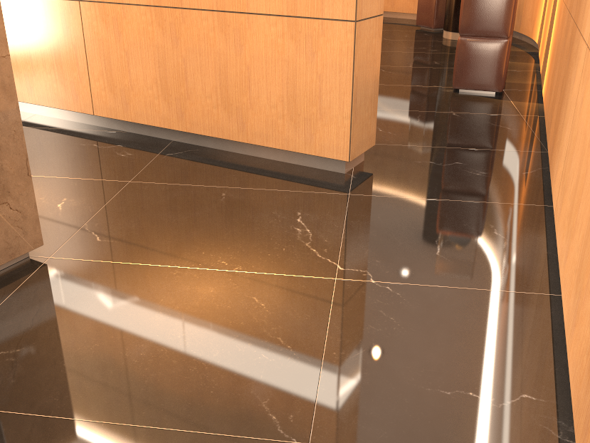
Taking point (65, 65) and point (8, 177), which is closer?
point (8, 177)

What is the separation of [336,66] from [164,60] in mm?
1296

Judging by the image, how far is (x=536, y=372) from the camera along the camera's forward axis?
7.19 feet

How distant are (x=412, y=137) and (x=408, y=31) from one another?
18.7 ft

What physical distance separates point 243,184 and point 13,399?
2.02 m

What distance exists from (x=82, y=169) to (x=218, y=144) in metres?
0.93

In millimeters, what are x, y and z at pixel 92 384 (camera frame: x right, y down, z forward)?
(-678, 546, 2117)

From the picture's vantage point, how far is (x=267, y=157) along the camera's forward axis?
4245 millimetres

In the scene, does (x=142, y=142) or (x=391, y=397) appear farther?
(x=142, y=142)

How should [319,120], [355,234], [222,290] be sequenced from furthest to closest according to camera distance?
[319,120], [355,234], [222,290]

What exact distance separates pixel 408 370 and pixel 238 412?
61 centimetres

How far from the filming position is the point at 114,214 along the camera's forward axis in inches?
133

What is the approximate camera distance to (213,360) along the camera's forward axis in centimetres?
224

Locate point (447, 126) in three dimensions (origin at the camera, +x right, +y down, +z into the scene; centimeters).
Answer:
(121, -75, 500)

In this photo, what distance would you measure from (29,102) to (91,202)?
6.85 feet

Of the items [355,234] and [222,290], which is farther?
[355,234]

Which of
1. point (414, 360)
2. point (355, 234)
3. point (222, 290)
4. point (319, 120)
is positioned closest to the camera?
point (414, 360)

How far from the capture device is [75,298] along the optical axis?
8.57 ft

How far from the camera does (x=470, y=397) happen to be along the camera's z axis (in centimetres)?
207

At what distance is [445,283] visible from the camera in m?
2.75

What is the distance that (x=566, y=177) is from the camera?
289 cm

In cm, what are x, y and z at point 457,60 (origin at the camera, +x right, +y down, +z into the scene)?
(153, -152, 595)

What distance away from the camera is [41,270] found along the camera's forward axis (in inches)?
111
